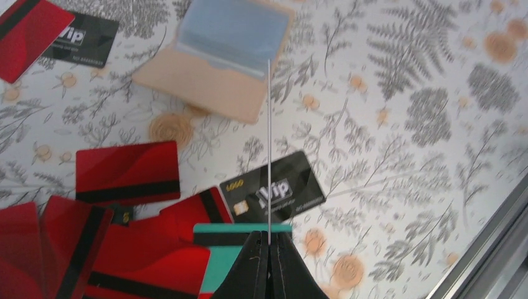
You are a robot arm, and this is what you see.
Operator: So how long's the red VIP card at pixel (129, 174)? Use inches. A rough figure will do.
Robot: approx. 3 in
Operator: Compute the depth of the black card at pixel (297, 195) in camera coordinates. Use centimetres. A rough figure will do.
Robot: approx. 25 cm
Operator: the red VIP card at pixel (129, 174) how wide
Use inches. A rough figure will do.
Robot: approx. 2 in
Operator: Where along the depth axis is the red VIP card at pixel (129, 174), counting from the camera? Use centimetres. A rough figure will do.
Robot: approx. 23 cm
